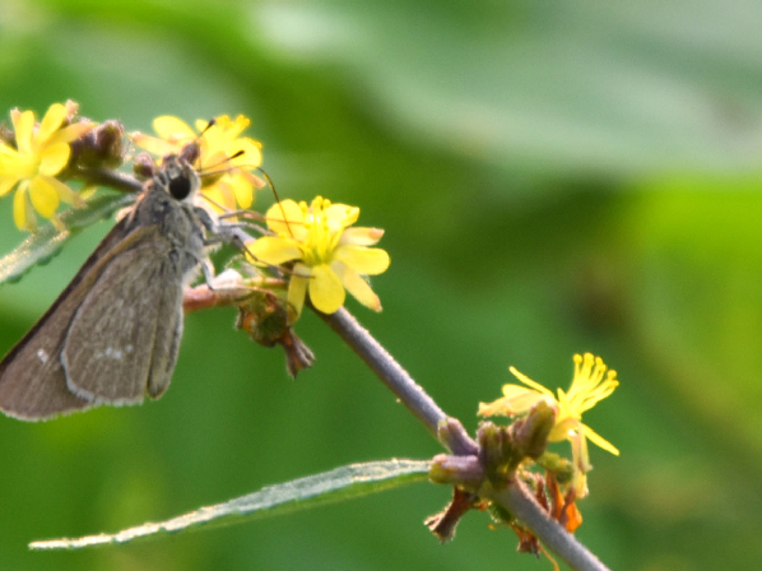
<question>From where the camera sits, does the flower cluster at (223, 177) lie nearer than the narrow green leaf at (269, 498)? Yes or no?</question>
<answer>no</answer>
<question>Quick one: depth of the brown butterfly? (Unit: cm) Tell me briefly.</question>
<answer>Close to 12.8 centimetres.</answer>
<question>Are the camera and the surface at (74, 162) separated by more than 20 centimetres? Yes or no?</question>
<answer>no</answer>
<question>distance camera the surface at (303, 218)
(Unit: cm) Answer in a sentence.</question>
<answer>It's about 12.1 centimetres away.</answer>
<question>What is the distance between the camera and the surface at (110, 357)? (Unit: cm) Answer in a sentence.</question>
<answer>It's roughly 12.9 centimetres from the lens.</answer>
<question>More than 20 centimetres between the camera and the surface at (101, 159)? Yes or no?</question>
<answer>no</answer>
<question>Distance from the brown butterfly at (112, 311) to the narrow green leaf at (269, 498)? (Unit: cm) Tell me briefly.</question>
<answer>Somewhere around 2.7 centimetres.</answer>
